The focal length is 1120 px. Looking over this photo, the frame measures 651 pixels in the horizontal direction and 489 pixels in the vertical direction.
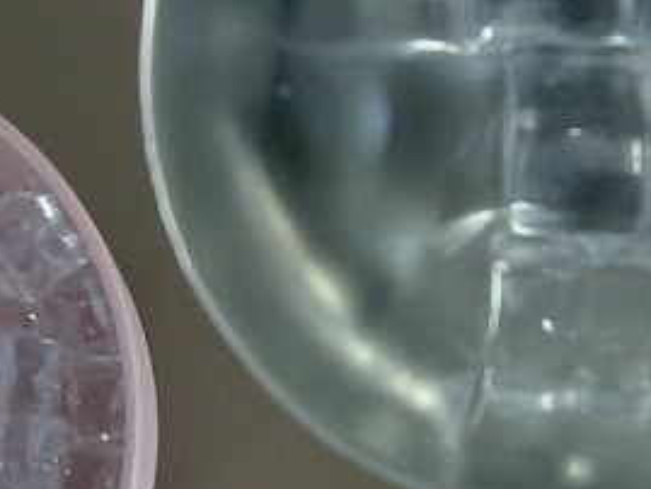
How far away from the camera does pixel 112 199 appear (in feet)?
1.27

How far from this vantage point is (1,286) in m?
0.34

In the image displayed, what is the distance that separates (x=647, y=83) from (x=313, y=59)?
0.04 meters

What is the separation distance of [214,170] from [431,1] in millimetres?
34

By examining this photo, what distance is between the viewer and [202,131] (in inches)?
4.98

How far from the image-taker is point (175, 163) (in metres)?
0.12

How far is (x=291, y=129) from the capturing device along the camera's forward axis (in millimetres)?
133

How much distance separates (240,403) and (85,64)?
0.13 meters

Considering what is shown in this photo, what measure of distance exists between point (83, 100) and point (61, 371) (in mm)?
107

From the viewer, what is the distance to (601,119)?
0.429ft

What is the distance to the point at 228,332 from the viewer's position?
12.2 centimetres

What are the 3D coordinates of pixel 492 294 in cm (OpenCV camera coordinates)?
(1.9, 0.6, 12.7)

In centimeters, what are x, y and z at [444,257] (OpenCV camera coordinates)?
(1.4, 0.1, 13.0)

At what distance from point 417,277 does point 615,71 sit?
34mm

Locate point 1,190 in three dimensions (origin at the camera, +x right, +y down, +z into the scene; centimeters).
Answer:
(-8.8, -1.4, 33.1)

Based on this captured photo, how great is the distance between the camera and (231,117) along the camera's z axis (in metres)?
0.13

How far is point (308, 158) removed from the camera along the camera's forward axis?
0.13m

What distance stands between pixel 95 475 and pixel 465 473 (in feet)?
0.74
